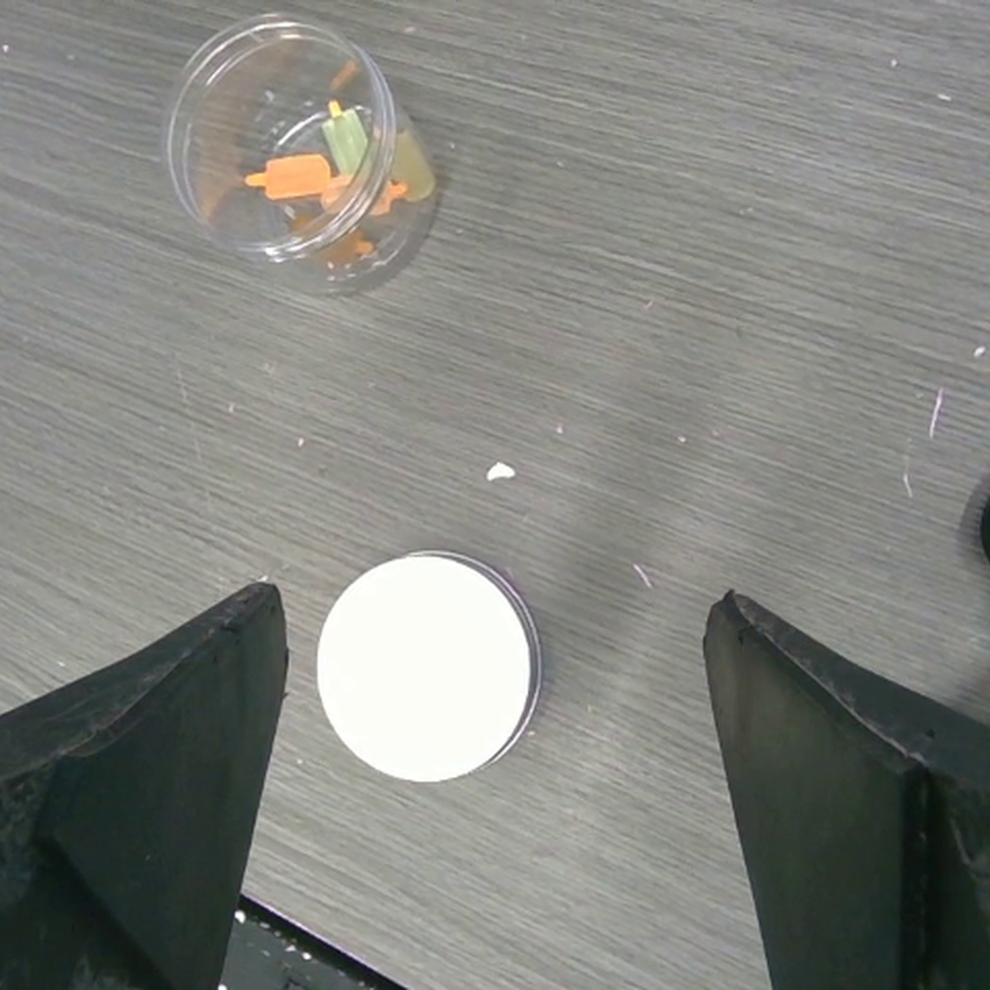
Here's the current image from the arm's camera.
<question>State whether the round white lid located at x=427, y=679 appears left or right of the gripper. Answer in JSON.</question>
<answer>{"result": "left"}</answer>
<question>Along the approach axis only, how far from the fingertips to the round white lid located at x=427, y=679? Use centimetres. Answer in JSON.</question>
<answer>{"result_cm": 8}</answer>
